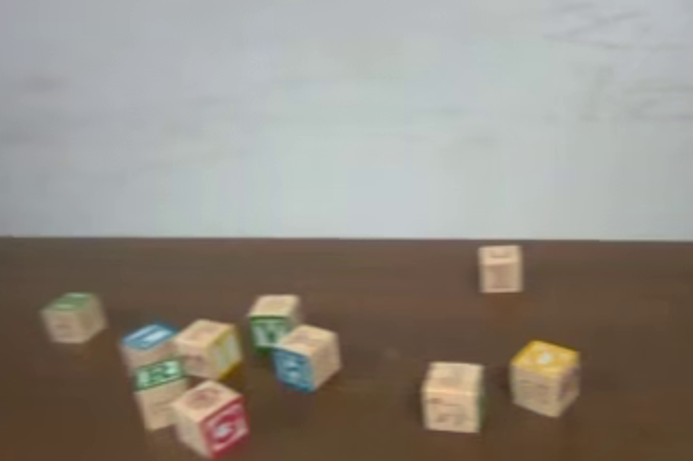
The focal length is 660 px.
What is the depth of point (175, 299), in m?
0.588
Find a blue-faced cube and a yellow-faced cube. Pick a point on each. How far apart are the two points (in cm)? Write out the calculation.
Blue-faced cube: pixel (307, 352), depth ~ 43.2 cm
Yellow-faced cube: pixel (547, 364), depth ~ 39.5 cm
Offset across the image ~ 14.8 cm
Depth offset = 43.2 - 39.5 = 3.7 cm
Total distance = sqrt(offset across the image**2 + depth offset**2) = sqrt(14.8**2 + 3.7**2) = 15.3 cm
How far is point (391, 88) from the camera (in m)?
0.597
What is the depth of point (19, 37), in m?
0.654
